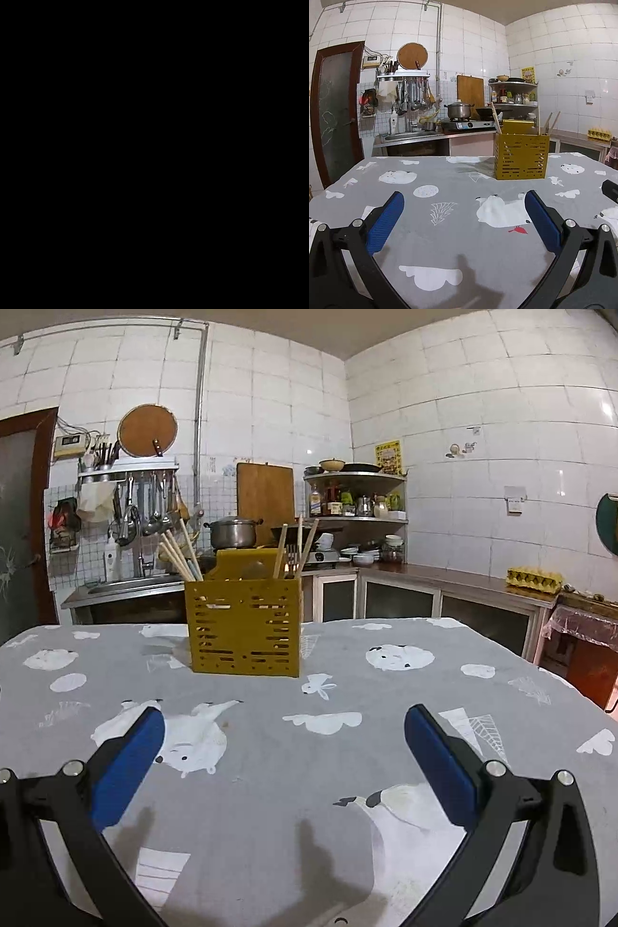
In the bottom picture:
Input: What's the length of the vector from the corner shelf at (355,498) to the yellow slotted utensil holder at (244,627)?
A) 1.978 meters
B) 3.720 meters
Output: A) 1.978 meters
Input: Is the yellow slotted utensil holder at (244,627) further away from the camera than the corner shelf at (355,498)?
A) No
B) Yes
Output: A) No
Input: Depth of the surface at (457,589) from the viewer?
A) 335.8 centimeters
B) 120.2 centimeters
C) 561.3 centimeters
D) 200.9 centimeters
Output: B) 120.2 centimeters
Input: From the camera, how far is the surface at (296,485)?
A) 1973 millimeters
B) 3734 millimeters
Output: A) 1973 millimeters
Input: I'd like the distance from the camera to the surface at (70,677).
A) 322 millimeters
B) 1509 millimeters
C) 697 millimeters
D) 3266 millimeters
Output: A) 322 millimeters
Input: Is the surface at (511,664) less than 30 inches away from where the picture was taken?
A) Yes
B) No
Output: A) Yes
